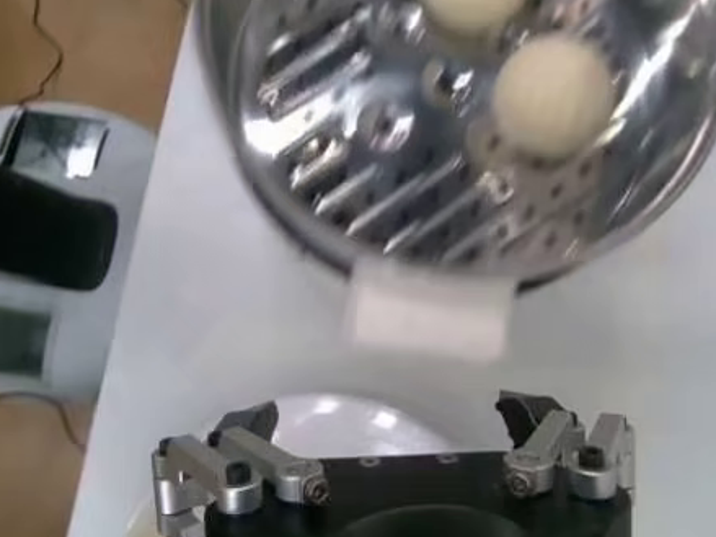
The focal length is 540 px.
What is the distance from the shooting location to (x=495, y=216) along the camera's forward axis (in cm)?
34.7

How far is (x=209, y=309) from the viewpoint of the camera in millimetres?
474

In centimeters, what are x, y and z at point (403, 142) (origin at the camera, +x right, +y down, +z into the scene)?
(3.0, -8.2, 35.5)

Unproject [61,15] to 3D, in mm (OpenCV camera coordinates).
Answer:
(-749, -636, 1366)

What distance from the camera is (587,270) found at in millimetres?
500

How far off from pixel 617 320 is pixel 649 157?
0.747 feet

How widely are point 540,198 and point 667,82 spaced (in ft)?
0.313

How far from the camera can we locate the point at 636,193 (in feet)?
0.972

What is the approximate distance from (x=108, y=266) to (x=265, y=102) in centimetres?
75.7

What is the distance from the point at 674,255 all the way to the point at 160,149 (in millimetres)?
495

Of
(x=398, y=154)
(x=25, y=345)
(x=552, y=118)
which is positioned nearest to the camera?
(x=552, y=118)

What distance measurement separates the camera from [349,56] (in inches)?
14.43

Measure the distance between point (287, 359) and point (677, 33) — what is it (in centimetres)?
36.3

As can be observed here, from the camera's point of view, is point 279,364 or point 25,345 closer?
point 279,364

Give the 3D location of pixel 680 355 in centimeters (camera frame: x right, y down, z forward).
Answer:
(29.6, 7.9, 48.6)

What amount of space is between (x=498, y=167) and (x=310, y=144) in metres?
0.124

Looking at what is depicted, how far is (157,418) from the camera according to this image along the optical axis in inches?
17.72

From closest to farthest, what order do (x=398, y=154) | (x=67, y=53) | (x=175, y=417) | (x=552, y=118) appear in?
(x=552, y=118), (x=398, y=154), (x=175, y=417), (x=67, y=53)

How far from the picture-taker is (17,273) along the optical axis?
0.906 m

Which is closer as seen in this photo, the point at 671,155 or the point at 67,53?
the point at 671,155

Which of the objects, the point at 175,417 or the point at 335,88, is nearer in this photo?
the point at 335,88

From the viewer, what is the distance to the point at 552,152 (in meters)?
0.342

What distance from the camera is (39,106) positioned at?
106.4 cm
